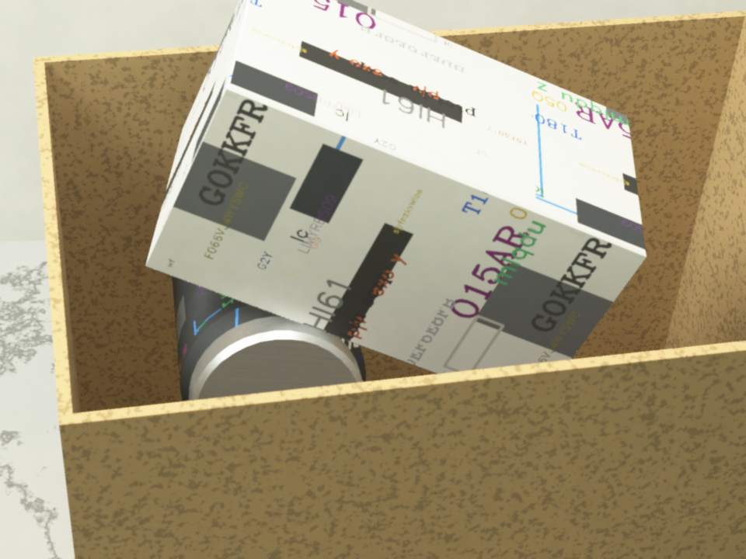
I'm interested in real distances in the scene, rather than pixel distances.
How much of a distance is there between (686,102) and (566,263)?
7.45 inches

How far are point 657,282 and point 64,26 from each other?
1.432 ft

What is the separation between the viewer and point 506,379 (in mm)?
477

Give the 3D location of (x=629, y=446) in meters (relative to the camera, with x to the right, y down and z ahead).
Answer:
(0.085, 0.056, 0.511)

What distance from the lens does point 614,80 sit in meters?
0.66

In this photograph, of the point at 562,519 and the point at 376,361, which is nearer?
the point at 562,519

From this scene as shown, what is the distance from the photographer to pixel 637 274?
73.8cm

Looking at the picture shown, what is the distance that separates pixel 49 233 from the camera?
0.52m

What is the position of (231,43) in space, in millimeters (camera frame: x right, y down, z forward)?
(-48, -80, 518)

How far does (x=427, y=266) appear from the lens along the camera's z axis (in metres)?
0.52

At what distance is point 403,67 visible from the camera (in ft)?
1.74

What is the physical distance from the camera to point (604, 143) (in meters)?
0.55

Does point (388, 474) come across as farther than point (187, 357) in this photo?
No

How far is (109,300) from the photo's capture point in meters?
0.68

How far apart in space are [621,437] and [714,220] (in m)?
0.22

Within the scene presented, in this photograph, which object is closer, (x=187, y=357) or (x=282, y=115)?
(x=282, y=115)

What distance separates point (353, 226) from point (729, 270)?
0.806 ft

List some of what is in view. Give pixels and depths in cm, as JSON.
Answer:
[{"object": "box", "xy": [399, 191], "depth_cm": 50.0}]
